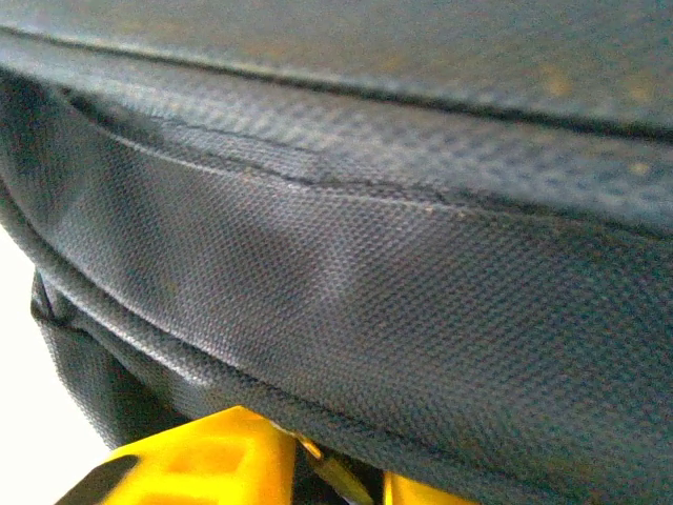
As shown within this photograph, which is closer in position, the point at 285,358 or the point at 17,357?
the point at 285,358

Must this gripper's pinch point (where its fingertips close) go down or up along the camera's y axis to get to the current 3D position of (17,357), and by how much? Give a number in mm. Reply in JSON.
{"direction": "down", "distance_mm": 30}

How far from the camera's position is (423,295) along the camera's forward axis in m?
0.07

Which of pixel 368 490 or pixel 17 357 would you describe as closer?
pixel 368 490

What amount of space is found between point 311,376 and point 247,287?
0.069 feet

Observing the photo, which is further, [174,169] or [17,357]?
[17,357]

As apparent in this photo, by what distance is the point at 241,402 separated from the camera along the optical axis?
7.5 cm

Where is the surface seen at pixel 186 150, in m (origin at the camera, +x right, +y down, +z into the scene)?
(-0.031, -0.022, 0.086)

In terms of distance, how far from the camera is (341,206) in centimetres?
7.4

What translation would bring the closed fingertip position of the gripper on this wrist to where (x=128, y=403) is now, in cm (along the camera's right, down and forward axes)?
(-5.3, 0.1, 1.0)

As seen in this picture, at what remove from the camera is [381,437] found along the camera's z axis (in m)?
0.07

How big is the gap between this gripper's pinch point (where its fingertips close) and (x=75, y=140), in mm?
90

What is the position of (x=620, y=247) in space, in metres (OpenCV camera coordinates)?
(0.043, -0.001, 0.062)

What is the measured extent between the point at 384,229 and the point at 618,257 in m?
0.04

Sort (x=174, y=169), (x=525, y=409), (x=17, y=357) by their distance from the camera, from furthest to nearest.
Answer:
(x=17, y=357), (x=174, y=169), (x=525, y=409)

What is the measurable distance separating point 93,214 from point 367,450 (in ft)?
0.25

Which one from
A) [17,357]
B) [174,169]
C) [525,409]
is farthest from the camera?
[17,357]

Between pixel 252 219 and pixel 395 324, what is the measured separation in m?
0.03

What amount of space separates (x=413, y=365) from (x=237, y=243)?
1.58 inches

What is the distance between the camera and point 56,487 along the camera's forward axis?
8.97 inches

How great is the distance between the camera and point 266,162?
0.264 feet

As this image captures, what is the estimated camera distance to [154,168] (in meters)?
0.09

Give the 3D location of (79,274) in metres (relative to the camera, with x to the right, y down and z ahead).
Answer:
(-0.057, 0.004, 0.090)

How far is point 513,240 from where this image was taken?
66mm

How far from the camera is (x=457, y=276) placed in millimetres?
68

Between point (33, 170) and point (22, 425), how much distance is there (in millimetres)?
230

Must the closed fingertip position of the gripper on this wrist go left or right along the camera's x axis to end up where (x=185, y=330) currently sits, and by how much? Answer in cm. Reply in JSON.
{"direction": "left", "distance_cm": 3.0}
